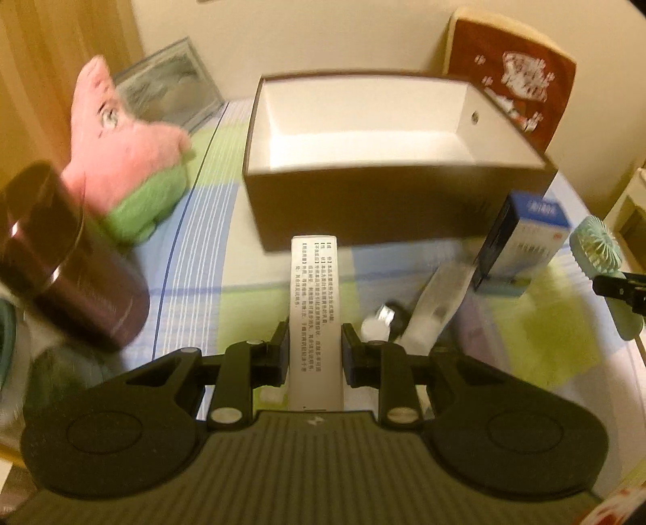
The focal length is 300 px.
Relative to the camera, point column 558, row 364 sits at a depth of 24 centimeters.
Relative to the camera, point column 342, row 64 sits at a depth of 54 centimeters.
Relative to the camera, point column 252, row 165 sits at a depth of 29 centimeters.
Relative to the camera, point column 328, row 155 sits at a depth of 44 centimeters.
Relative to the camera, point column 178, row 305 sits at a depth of 31 centimeters.
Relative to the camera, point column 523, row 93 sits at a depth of 37 centimeters.
